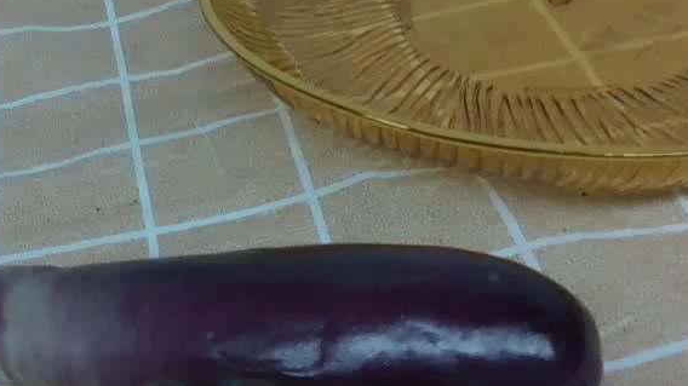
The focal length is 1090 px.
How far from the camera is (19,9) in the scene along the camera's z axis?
40.6cm

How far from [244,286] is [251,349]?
0.014 m

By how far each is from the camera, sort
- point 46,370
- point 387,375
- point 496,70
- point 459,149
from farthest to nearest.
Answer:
point 496,70
point 459,149
point 46,370
point 387,375

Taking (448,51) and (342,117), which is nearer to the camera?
(342,117)

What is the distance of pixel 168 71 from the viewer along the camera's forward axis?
37.0 cm

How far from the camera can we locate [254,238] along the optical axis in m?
0.309

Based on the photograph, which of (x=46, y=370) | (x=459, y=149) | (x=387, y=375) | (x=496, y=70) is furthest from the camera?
(x=496, y=70)

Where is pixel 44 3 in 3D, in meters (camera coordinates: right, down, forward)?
(-0.114, -0.073, 0.408)

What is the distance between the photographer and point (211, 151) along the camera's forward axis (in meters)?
0.337

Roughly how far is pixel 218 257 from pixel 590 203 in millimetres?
118

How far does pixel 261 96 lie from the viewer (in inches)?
14.07

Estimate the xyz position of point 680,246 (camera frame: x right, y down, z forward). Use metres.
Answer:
(0.085, 0.014, 0.299)

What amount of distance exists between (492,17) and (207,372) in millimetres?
200

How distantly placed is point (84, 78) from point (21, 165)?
1.84 inches

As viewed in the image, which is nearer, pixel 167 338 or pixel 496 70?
pixel 167 338

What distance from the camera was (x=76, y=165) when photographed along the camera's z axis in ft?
1.105

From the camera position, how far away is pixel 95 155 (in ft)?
1.113

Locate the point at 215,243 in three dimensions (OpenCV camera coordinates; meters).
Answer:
(-0.036, 0.014, 0.308)

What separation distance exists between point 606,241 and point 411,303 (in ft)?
0.344

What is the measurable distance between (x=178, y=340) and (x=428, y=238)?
100 mm

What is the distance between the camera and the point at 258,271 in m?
0.226

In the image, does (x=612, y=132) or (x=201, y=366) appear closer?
(x=201, y=366)

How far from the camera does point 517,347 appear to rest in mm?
209
